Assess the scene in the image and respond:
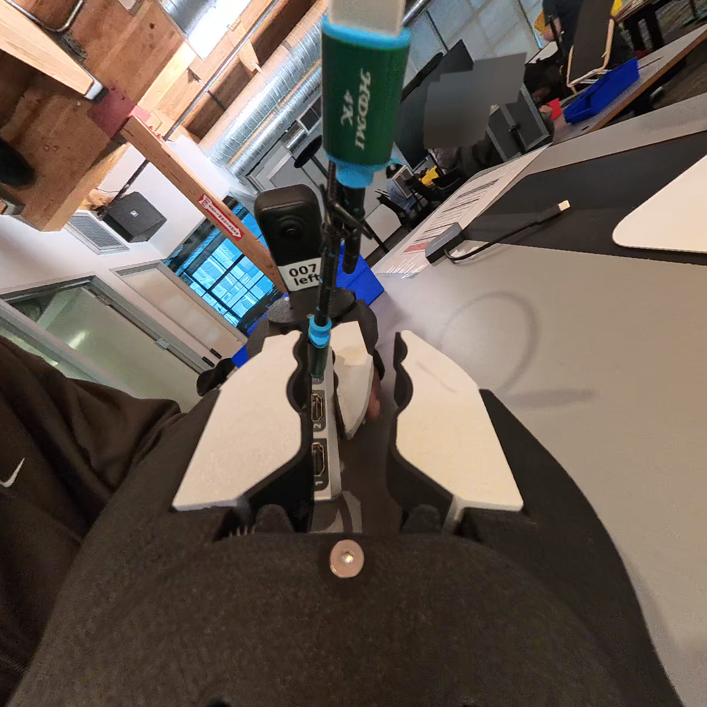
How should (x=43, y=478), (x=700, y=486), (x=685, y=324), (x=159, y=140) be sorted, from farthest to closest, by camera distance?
(x=159, y=140)
(x=43, y=478)
(x=685, y=324)
(x=700, y=486)

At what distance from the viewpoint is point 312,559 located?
1.96 inches

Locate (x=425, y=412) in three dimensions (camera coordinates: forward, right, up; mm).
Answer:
(84, 20, -17)

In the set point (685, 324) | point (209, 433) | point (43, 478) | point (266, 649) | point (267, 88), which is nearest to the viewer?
point (266, 649)

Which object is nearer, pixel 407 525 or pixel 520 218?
pixel 407 525

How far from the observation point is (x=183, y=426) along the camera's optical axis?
0.080 metres

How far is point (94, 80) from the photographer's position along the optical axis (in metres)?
2.163

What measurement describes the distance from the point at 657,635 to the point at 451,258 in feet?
1.201

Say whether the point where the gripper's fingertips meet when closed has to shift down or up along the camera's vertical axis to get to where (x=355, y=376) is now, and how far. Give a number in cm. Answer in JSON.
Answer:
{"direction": "down", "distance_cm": 2.2}

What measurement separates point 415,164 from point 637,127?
5.056 m

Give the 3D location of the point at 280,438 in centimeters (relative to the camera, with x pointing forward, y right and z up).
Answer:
(7.6, -1.9, -2.2)

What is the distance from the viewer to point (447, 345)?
26.8cm

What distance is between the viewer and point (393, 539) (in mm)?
53

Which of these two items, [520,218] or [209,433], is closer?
[209,433]

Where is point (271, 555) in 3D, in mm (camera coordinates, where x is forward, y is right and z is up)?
(50, -14, -34)

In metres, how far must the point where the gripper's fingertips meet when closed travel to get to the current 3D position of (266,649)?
0.115

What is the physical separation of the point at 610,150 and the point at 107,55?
3.473 m

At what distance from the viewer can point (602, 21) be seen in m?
1.787

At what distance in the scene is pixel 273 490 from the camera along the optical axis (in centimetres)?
6.7

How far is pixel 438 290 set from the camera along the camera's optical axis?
0.369 m

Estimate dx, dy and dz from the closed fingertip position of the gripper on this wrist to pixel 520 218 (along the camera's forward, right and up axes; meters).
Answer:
(0.206, 0.199, 0.151)

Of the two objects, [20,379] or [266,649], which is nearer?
[266,649]

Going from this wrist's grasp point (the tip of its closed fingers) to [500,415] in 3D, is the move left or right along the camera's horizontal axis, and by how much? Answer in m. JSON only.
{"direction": "right", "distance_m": 0.042}

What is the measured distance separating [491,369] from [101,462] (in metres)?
0.428

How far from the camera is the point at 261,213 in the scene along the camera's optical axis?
0.200 m

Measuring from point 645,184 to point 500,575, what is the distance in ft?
1.073
